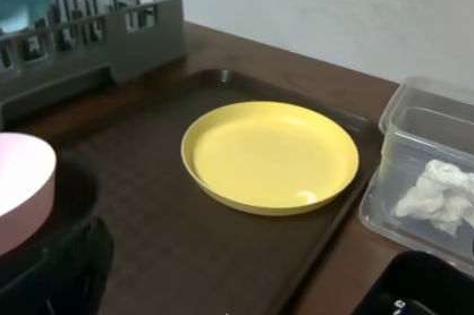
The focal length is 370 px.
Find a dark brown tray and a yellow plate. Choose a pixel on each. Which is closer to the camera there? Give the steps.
Dark brown tray: at (214, 260), depth ~ 28.5 cm
Yellow plate: at (268, 152), depth ~ 40.7 cm
Depths: 28.5 < 40.7
Answer: dark brown tray
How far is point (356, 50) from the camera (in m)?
0.63
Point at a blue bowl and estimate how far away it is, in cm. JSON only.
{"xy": [6, 2], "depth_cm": 37.5}
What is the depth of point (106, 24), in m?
0.48
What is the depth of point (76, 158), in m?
0.37
